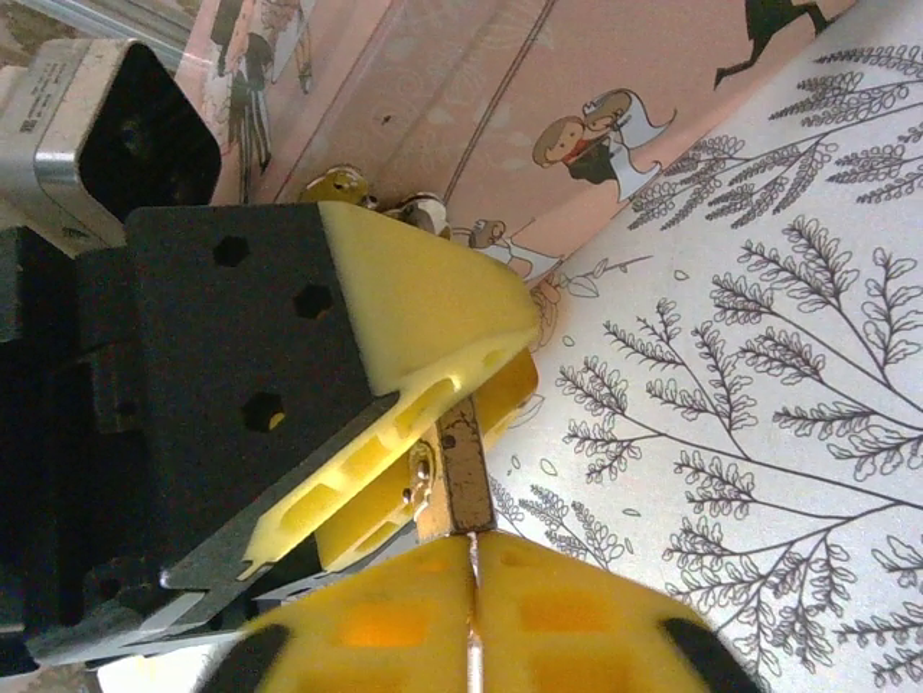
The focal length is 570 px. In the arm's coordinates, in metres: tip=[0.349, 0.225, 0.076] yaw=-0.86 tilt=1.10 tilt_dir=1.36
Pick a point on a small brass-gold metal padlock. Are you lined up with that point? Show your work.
Small brass-gold metal padlock: at (463, 484)
Spot straight below the gripper: (670, 554)
Error right in the image ≈ 0.003 m
Error up in the image ≈ 0.012 m
Image right, in the arm's axes = (cos(yaw), sin(yaw)) = (cos(-0.86), sin(-0.86)) = (0.652, -0.758)
Image up, in the arm's axes = (-sin(yaw), cos(yaw)) = (0.758, 0.652)
Move = error right × image right + error up × image up = 0.003 × (0.652, -0.758) + 0.012 × (0.758, 0.652) = (0.011, 0.006) m
Goal = tip + move = (0.349, 0.225) + (0.011, 0.006) = (0.360, 0.231) m
Distance to move = √(0.011² + 0.006²) = 0.013 m
Lined up (within 0.02 m)? 0.013 < 0.02, so yes
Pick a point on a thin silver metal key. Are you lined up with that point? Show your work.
Thin silver metal key: at (421, 474)
Spot straight below the gripper: (670, 554)
Error right in the image ≈ -0.007 m
Error up in the image ≈ 0.015 m
Image right, in the arm's axes = (cos(yaw), sin(yaw)) = (cos(-0.86), sin(-0.86)) = (0.652, -0.758)
Image up, in the arm's axes = (-sin(yaw), cos(yaw)) = (0.758, 0.652)
Move = error right × image right + error up × image up = -0.007 × (0.652, -0.758) + 0.015 × (0.758, 0.652) = (0.007, 0.015) m
Goal = tip + move = (0.349, 0.225) + (0.007, 0.015) = (0.356, 0.240) m
Distance to move = √(0.007² + 0.015²) = 0.017 m
Lined up (within 0.02 m)? 0.017 < 0.02, so yes
